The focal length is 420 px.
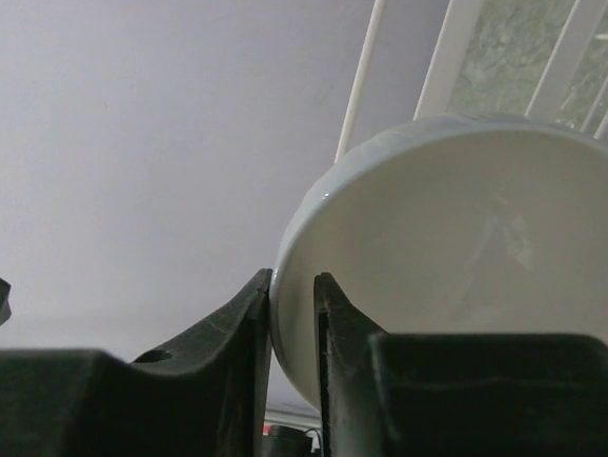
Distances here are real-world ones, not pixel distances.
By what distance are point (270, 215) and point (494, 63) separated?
0.387 m

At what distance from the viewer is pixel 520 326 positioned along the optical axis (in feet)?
0.540

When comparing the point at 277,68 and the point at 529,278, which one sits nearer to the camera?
the point at 529,278

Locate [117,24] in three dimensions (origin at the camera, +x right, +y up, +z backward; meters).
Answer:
(-0.248, 0.271, -0.549)

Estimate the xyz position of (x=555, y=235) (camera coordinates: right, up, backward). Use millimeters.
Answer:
(91, -2, -146)

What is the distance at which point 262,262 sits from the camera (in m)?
0.703

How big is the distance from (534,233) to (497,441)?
14.0 centimetres

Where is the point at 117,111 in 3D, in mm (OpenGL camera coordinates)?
(-270, 170, -601)

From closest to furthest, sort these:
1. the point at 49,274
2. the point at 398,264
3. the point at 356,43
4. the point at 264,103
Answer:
the point at 398,264 → the point at 356,43 → the point at 264,103 → the point at 49,274

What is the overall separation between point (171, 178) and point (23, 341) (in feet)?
1.622

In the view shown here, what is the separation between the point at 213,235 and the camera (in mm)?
684

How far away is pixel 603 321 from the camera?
5.89 inches

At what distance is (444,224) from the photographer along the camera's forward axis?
0.515 feet

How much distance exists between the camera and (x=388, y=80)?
1.835 ft

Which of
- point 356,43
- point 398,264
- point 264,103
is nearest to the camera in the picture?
point 398,264

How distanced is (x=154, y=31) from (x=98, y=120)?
6.20 inches

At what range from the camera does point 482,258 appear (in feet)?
0.528

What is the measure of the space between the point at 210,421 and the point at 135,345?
834 mm

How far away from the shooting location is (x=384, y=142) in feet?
0.414

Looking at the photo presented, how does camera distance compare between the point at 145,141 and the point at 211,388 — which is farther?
the point at 145,141

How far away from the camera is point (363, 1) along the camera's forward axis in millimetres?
519

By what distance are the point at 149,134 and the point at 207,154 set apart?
0.291 ft

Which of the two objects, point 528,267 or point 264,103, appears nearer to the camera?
point 528,267
